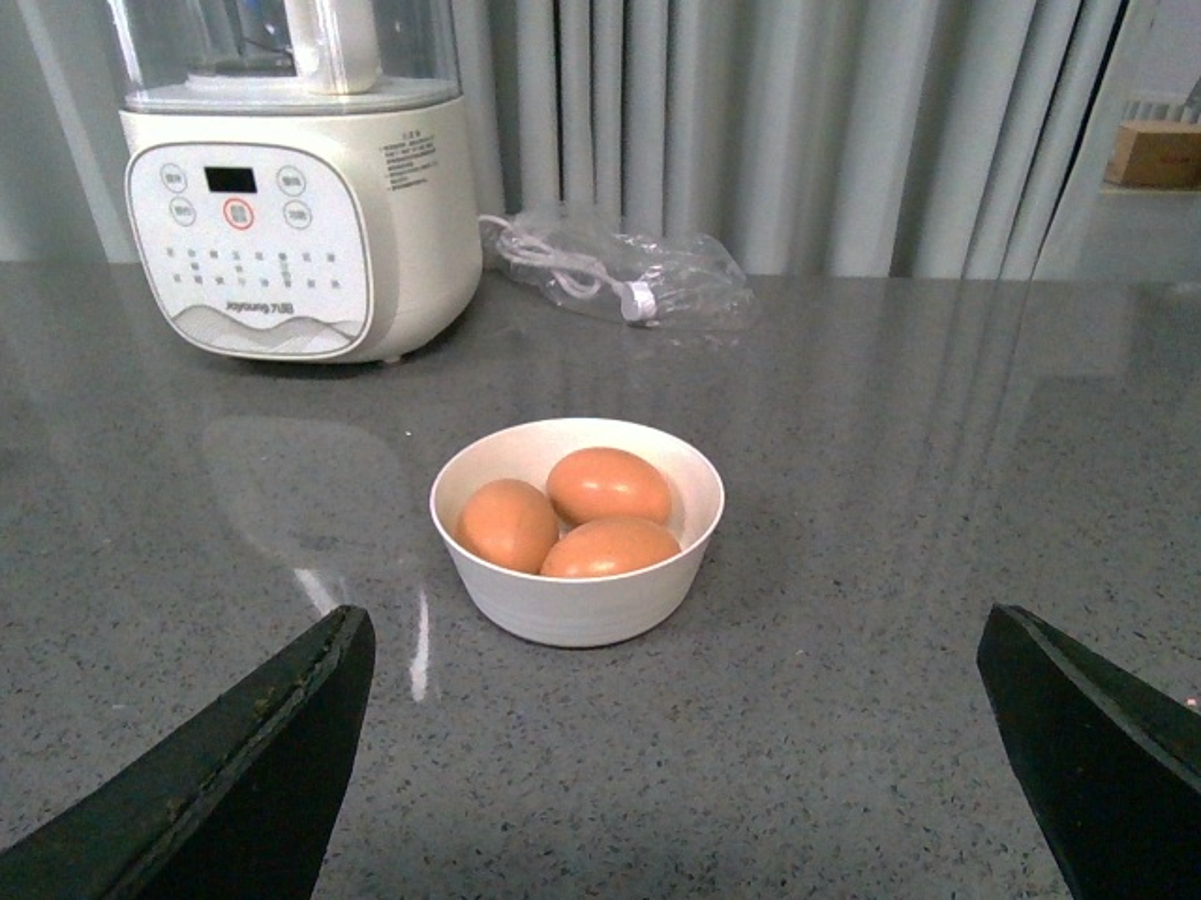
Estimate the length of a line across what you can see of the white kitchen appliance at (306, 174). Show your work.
True size: about 21.0 cm
Edge pixels: (126, 190), (468, 160)
Size in pixels = sqrt((468 - 126)^2 + (190 - 160)^2) = 343 px
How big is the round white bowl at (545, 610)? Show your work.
True size: about 10.9 cm
Edge pixels: (440, 532), (712, 532)
Size in pixels = 712 - 440 = 272 px
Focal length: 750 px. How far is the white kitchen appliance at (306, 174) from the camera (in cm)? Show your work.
Depth = focal length * true size / size in pixels = 750 * 21.0 / 343 = 45.9 cm
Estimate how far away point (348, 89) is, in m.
0.44
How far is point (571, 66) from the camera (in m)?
0.62
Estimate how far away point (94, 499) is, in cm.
37.7
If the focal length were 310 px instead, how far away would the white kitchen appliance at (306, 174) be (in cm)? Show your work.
Depth = focal length * true size / size in pixels = 310 * 21.0 / 343 = 19.0 cm
